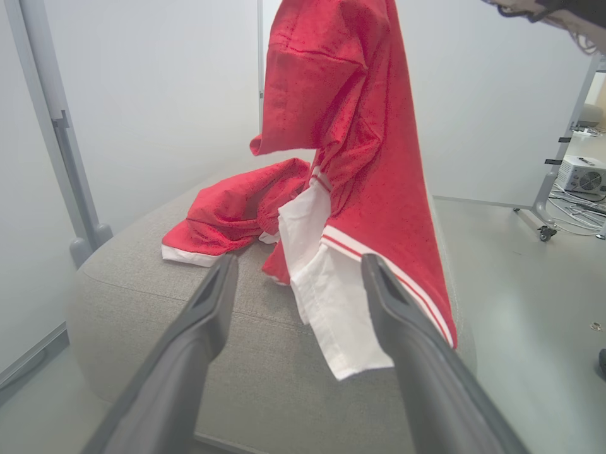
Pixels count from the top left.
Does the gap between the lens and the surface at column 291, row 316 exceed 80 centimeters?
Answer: No
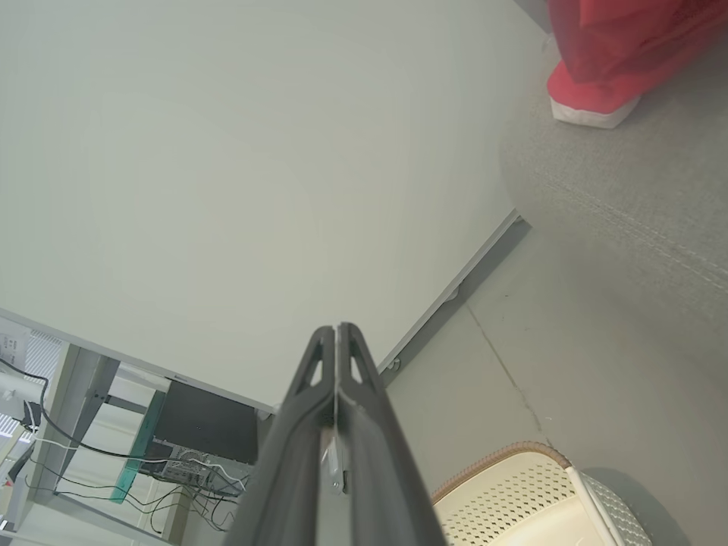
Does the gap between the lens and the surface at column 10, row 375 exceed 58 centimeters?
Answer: Yes
